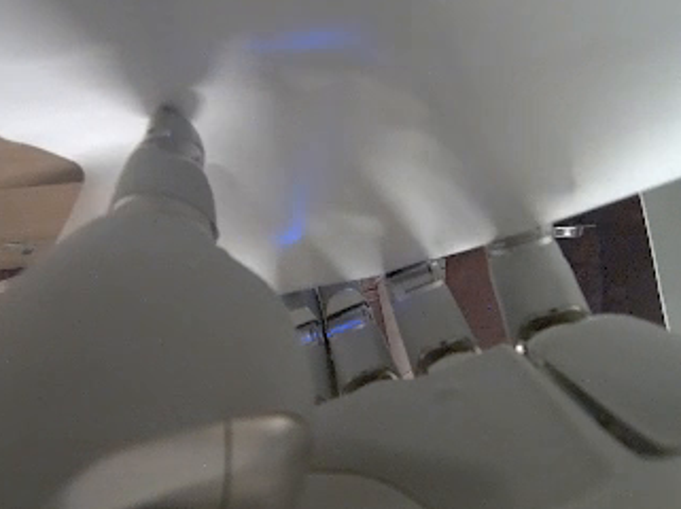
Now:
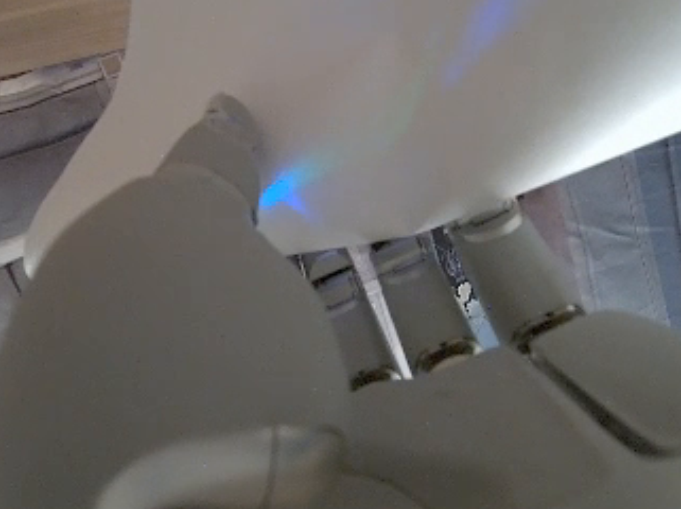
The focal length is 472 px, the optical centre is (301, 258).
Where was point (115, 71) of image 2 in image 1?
hidden
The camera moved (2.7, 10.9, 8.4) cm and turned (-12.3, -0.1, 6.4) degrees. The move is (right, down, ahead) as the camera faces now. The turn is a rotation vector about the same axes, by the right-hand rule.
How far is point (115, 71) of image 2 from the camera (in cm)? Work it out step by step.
Match in image 1: hidden, so can't triangulate
Depth by eye ≈ 62.2 cm
